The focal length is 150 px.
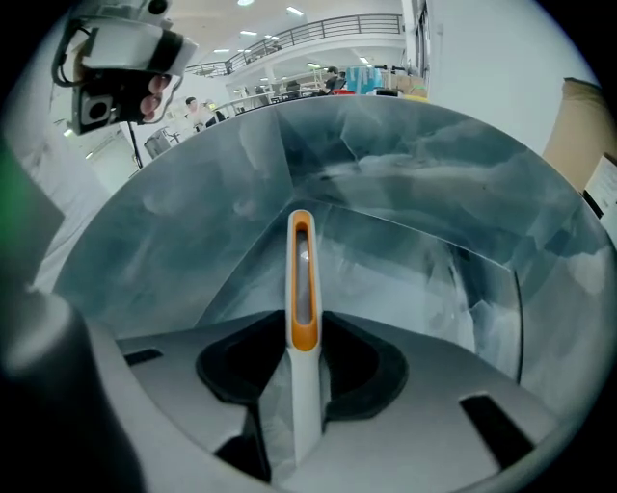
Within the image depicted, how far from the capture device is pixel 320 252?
147 millimetres

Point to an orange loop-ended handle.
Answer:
(302, 289)

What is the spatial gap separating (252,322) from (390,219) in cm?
16.9

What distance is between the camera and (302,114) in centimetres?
10.8

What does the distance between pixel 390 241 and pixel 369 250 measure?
2.8cm

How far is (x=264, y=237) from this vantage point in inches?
6.45

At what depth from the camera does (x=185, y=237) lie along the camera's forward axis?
3.52 inches

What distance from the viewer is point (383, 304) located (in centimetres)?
10.9

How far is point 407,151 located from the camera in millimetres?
93

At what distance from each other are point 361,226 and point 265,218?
110mm

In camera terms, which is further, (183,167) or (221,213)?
(221,213)

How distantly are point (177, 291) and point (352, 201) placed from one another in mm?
196

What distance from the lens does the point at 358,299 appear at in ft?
0.378

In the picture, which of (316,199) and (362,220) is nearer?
(362,220)

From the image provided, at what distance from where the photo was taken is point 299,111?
0.106 metres

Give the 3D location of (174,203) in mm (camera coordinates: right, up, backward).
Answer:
(-88, 26, -75)

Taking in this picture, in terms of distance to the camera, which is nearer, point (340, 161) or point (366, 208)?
point (340, 161)

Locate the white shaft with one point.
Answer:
(305, 385)

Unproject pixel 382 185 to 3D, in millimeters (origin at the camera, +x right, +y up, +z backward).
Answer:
(75, 56, -129)
